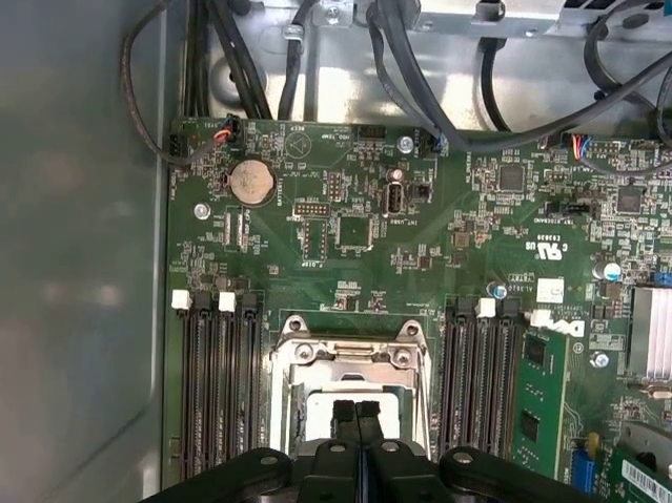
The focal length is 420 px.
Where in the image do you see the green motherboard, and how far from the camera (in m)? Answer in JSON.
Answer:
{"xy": [358, 264], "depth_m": 0.199}

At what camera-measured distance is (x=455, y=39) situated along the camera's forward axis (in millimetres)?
210

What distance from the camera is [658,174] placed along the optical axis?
0.655 feet

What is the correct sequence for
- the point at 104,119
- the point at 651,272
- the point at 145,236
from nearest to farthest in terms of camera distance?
the point at 104,119
the point at 145,236
the point at 651,272

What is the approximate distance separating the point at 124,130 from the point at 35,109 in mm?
49

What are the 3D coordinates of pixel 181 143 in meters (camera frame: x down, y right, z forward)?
(-0.049, -0.069, 0.187)

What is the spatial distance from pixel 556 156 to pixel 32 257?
8.36 inches

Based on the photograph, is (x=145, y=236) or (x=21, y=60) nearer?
(x=21, y=60)

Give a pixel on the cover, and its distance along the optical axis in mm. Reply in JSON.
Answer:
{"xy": [347, 356], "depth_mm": 194}

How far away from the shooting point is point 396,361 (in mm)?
192

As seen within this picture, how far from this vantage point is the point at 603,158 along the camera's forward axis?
0.199m

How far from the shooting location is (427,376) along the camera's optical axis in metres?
0.199

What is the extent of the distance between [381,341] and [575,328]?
0.096 metres

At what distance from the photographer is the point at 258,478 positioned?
0.095 metres

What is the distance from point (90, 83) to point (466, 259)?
0.167 meters

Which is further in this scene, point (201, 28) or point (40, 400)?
point (201, 28)

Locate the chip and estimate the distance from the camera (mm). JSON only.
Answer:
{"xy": [313, 415], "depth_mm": 192}

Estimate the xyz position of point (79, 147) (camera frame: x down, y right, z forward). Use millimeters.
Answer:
(-33, -81, 130)

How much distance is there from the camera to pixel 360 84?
0.210 m

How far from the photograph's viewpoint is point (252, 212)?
197 millimetres
